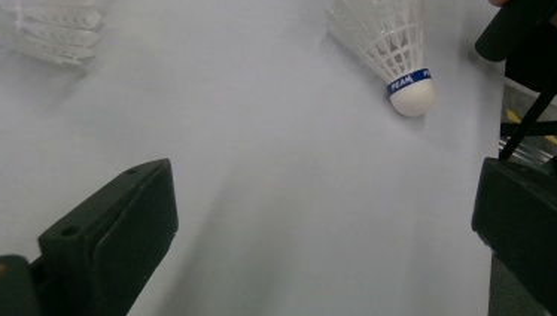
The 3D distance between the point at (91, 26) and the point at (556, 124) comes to 134.4 centimeters.
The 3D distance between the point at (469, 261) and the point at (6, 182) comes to 21.0 centimeters.
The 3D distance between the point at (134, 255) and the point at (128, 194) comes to 1.4 centimeters.
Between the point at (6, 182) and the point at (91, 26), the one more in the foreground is the point at (6, 182).
